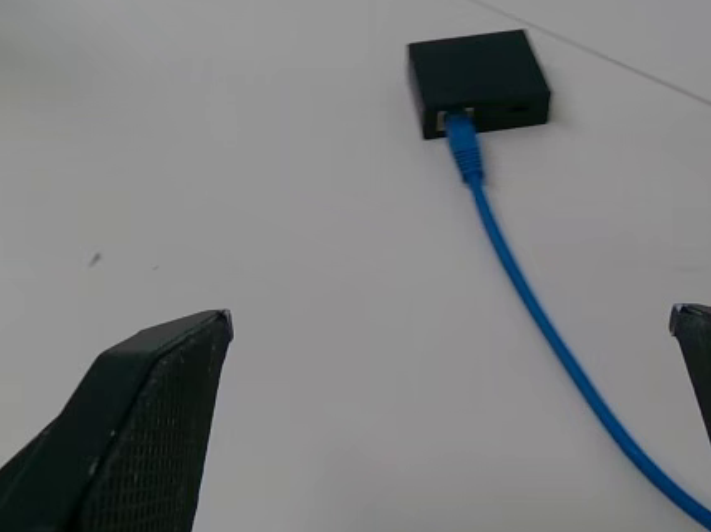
To fit around the small black box near (486, 75), the fingers should spread 55 millimetres.
